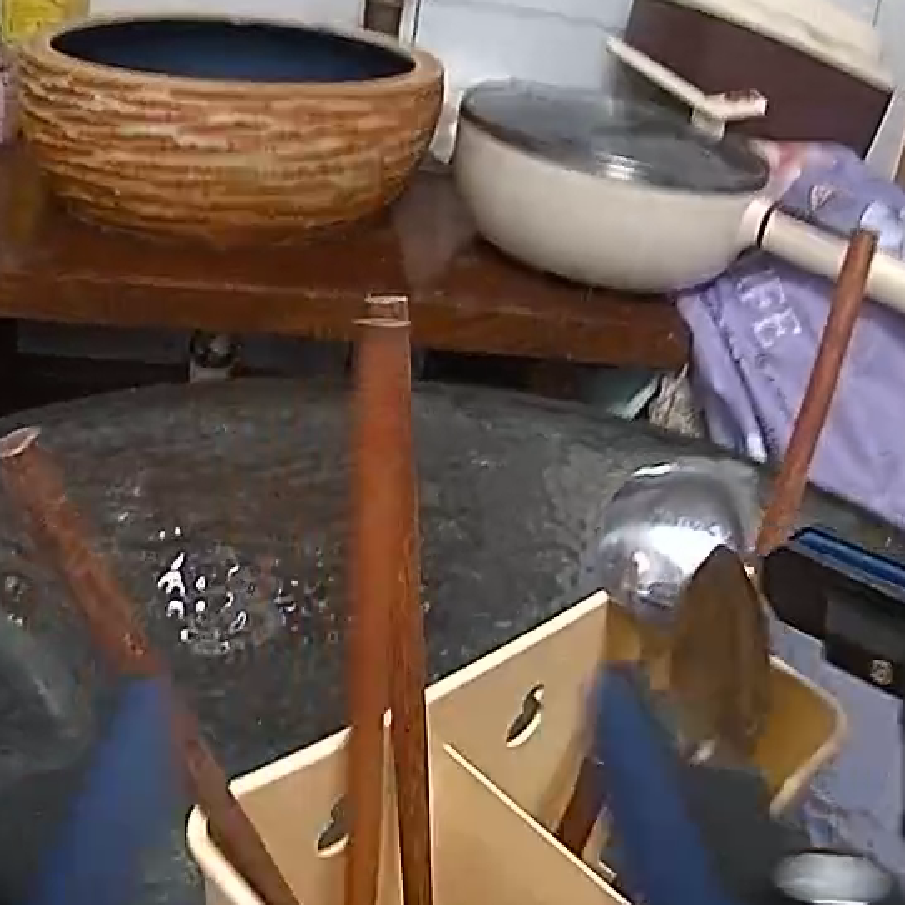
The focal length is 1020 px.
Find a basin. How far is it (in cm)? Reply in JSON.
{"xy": [222, 132], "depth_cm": 73.5}
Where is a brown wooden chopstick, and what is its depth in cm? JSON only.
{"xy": [19, 454], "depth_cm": 14.0}
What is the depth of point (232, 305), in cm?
77.2
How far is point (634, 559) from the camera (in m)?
0.252
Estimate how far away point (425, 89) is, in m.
0.832
